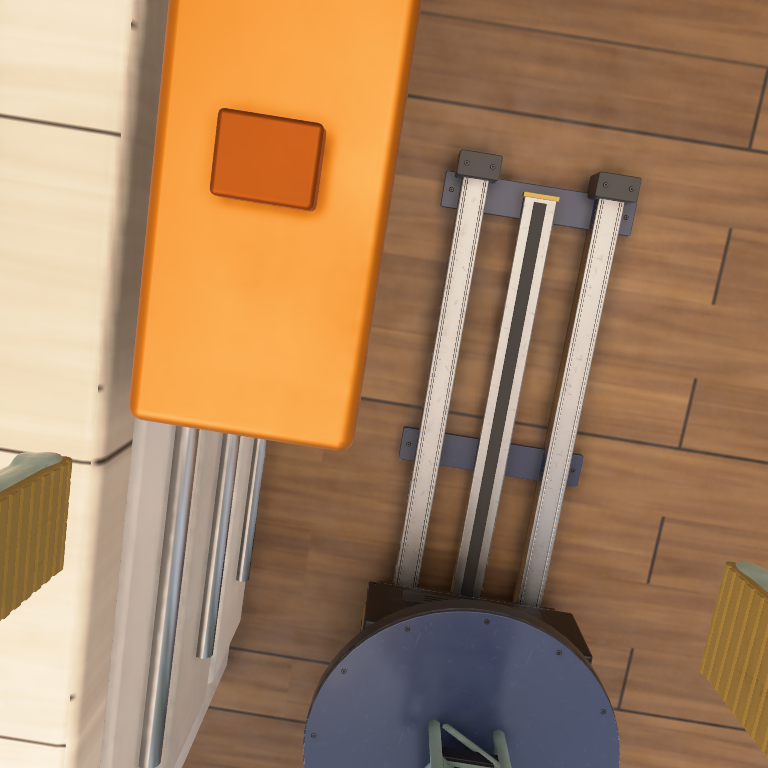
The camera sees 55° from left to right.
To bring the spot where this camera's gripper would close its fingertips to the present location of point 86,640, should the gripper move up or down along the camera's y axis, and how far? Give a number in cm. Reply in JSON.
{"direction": "down", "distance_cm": 10.5}

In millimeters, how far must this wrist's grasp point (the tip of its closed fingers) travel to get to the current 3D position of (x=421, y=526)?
1125

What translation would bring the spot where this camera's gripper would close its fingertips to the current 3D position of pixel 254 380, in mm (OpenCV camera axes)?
(-68, -51, 175)

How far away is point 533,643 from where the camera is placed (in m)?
1.10

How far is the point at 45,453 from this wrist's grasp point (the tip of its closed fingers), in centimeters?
9.5

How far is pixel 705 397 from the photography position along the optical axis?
50.83 inches

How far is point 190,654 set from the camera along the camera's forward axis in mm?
877

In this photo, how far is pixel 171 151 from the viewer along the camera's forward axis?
357 mm

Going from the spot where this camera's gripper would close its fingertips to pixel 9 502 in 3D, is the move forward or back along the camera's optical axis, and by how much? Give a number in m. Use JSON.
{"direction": "back", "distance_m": 0.033}

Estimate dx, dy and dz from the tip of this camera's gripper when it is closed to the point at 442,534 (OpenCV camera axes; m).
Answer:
(0.106, 0.228, 1.148)

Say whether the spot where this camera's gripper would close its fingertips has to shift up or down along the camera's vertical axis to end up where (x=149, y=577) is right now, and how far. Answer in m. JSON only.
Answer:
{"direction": "down", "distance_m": 0.122}

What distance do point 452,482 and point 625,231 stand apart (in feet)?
1.74

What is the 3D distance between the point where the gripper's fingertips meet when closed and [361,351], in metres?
0.19

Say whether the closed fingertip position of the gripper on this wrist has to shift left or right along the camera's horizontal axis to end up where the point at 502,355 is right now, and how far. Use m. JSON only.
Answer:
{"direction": "right", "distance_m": 0.203}

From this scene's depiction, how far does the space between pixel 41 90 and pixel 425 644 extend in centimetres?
93.9

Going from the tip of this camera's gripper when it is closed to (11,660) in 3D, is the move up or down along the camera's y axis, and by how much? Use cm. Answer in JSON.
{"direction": "down", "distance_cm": 11.5}

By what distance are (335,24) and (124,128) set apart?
0.408 ft

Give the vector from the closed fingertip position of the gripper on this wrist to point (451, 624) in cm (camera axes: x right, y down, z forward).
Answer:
(10.0, 31.2, 89.9)

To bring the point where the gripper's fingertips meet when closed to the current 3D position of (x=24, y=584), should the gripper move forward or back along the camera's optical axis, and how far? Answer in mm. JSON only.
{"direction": "back", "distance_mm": 19}

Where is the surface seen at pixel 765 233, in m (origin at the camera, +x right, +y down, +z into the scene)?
(0.647, -0.255, 1.241)
